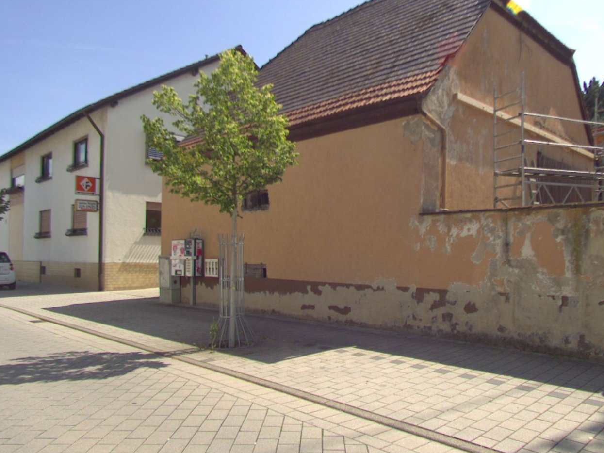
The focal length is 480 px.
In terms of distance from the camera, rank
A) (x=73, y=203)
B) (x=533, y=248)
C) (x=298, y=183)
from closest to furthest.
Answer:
(x=533, y=248) → (x=298, y=183) → (x=73, y=203)

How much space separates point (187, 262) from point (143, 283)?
7.30 metres

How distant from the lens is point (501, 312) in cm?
724

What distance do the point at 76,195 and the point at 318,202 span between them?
585 inches

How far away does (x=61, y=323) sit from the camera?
1085 centimetres

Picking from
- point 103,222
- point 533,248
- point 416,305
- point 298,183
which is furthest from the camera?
point 103,222

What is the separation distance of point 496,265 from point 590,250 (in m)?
1.39

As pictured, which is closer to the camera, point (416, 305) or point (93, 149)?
point (416, 305)

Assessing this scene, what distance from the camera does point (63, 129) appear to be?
23058 millimetres

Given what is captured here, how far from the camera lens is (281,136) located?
7.64 m

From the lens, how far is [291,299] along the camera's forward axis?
10.9 metres

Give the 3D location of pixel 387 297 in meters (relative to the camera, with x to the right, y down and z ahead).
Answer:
(1.61, 1.28, 8.95)

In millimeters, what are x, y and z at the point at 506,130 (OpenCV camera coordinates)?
(3910, -1790, 9027)

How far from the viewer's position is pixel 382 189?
9138 millimetres

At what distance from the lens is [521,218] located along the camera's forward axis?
280 inches

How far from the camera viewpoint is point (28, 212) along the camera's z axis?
2704 cm

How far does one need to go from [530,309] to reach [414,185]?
2909 mm

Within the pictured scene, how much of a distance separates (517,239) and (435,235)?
4.84 ft

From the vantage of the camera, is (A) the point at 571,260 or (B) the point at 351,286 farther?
(B) the point at 351,286

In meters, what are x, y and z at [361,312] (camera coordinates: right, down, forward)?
(1.19, 1.64, 9.42)

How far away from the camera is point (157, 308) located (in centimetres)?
1339

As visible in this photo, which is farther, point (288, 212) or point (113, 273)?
point (113, 273)

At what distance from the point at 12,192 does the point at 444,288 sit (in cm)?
2852
